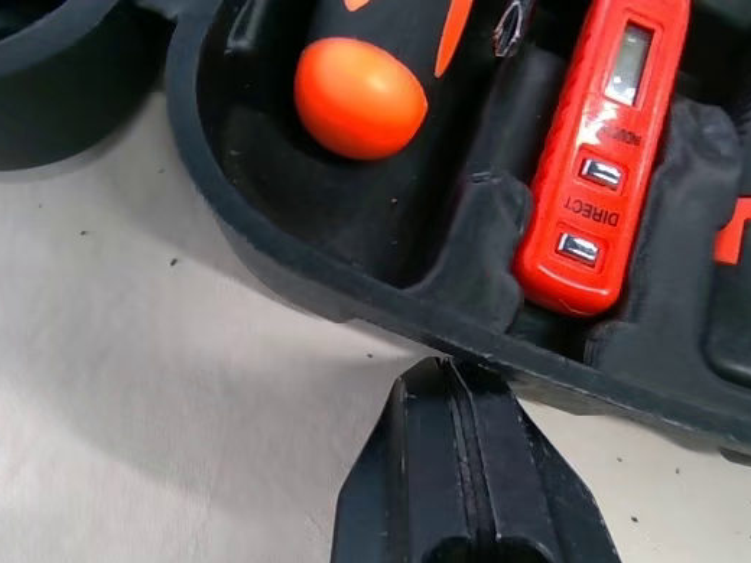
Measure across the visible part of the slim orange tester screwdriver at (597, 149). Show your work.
True size ≈ 2.1 cm
Opposite edges: (546, 136), (653, 164)
Size in the image = sqrt((653 - 546)^2 + (164 - 136)^2) = 111 px
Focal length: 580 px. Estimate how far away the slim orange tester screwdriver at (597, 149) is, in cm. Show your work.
Distance from the camera = focal length * true size / size in the image = 580 * 2.1 / 111 = 11.0 cm
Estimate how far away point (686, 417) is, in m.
0.088
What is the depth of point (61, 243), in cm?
10.1
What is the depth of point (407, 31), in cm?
9.8
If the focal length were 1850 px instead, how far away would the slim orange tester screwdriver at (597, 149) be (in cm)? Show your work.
Distance from the camera = focal length * true size / size in the image = 1850 * 2.1 / 111 = 35.0 cm
